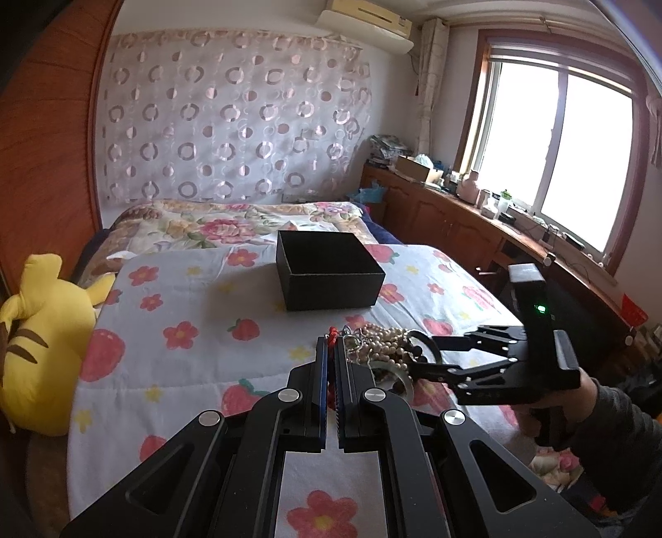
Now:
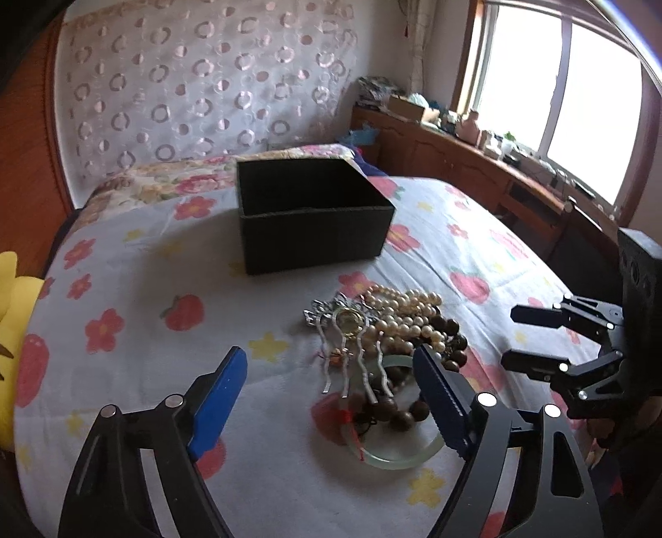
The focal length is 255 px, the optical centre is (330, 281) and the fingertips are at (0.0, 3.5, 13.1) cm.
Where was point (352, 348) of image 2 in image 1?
[352, 357]
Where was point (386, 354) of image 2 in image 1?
[372, 361]
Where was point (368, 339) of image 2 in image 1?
[362, 352]
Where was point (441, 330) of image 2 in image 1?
[409, 351]
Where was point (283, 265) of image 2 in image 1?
[310, 307]
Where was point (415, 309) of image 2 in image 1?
[394, 338]
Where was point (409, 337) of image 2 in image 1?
[388, 353]
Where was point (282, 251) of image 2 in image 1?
[312, 299]
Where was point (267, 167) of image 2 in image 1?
[300, 236]
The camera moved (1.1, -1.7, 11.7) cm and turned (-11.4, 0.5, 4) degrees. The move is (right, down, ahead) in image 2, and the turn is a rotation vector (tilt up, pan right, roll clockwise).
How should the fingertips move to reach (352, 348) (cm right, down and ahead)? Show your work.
Same point in image 1: (352, 357)
Lens distortion: small
Corrected for the turn = (352, 357) rotated by (11.4, -0.5, -4) degrees = (352, 303)
Disparity in y = 303 − 348 = -45 px
Pixels from centre = 303 − 281 = 22 px
Depth = (focal length × move down − pixels from centre × move ahead) / disparity = (255 × (-1.7) − 22 × 11.7) / (-45) = (-433.5 − 257.4) / (-45) = -690.9 / (-45) = 15.4 cm
Right of the camera ≈ 1.4 cm
Down from the camera ≈ 4.2 cm
From the fingertips = (right, down, depth) − fingertips = (1.4, 4.2, 15.4) − (0.0, 3.5, 13.1) = (1.4, 0.7, 2.3) cm
Is that point where the fingertips would close? no
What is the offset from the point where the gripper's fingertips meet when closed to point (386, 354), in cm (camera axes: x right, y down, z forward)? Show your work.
Same point in image 1: (372, 361)
Lens distortion: small
Corrected for the turn = (372, 361) rotated by (11.4, -0.5, -4) degrees = (372, 305)
Disparity in y = 305 − 354 = -49 px
Pixels from centre = 305 − 281 = 24 px
Depth = (focal length × move down − pixels from centre × move ahead) / disparity = (255 × (-1.7) − 24 × 11.7) / (-49) = (-433.5 − 280.8) / (-49) = -714.3 / (-49) = 14.6 cm
Right of the camera ≈ 3.3 cm
Down from the camera ≈ 4.4 cm
From the fingertips = (right, down, depth) − fingertips = (3.3, 4.4, 14.6) − (0.0, 3.5, 13.1) = (3.3, 0.9, 1.5) cm
Is that point where the fingertips would close? maybe
